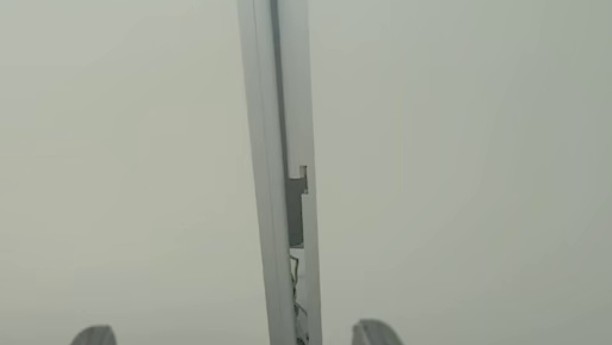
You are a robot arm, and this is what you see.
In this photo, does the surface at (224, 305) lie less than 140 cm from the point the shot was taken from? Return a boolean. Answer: true
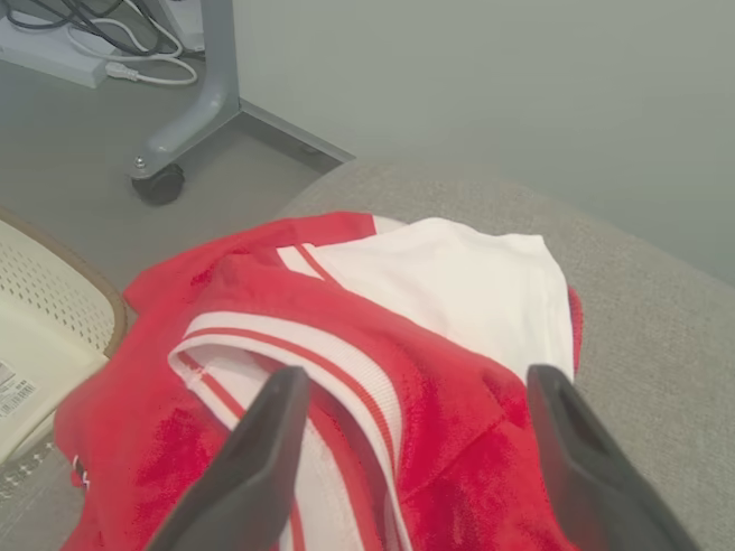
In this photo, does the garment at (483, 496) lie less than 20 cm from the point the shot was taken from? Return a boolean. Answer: true
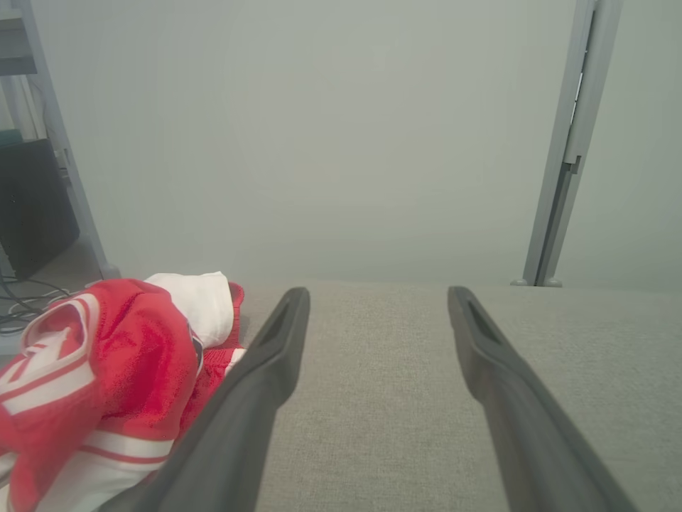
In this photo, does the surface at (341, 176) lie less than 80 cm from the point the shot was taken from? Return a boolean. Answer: true
